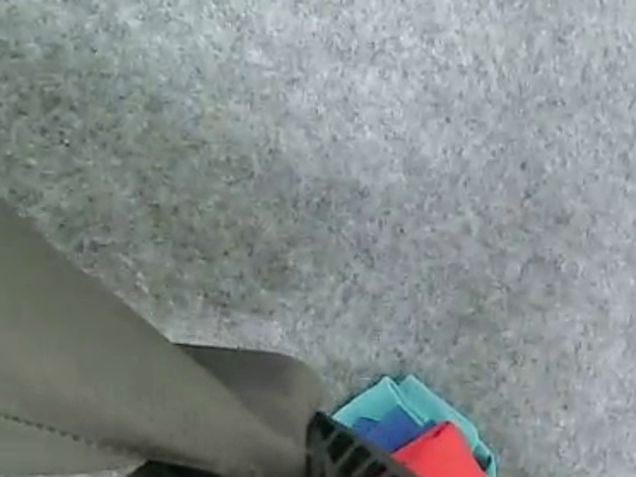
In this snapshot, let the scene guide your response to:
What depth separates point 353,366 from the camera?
306 millimetres

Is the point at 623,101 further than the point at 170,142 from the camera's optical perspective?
Yes

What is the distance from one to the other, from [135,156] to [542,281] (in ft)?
0.59

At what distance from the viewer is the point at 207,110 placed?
0.939 feet

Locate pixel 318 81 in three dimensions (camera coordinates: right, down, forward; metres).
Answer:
(0.000, -0.060, 0.300)

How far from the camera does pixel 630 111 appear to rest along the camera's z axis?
1.148ft

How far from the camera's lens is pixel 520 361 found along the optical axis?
0.33 metres

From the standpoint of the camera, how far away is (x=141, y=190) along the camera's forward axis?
27.9 centimetres

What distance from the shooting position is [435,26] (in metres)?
0.32

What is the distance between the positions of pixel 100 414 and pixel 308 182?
7.92 inches

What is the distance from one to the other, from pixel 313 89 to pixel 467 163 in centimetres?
7.2

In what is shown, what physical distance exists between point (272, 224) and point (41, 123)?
0.09 m

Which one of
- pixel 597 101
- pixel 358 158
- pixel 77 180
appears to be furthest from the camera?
pixel 597 101

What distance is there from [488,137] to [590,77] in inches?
2.29

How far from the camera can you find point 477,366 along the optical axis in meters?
0.33

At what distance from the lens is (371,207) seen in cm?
30.8

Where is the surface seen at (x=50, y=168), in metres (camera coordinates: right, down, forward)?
(-0.091, -0.024, 0.269)

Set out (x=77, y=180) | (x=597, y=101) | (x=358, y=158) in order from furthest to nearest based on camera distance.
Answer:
(x=597, y=101)
(x=358, y=158)
(x=77, y=180)

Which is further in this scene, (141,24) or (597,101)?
(597,101)

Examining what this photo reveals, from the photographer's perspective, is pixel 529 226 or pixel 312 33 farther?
pixel 529 226

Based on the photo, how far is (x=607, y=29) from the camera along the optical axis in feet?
1.13

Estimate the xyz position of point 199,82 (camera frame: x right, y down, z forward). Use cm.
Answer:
(-4.3, -5.6, 28.5)

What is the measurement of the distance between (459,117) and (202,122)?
0.348 feet
